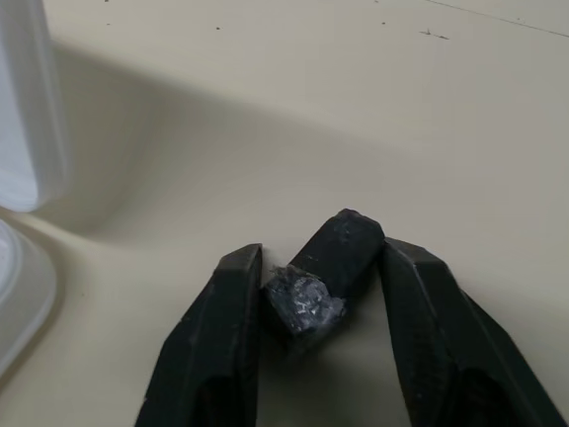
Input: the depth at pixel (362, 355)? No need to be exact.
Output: 10 cm
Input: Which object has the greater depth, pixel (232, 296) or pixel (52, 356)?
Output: Pixel (52, 356)
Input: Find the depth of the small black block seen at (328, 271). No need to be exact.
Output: 9 cm
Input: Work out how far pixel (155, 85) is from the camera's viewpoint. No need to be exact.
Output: 15 cm
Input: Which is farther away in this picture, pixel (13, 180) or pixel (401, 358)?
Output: Pixel (13, 180)
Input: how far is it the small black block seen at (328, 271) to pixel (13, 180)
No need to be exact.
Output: 8 cm
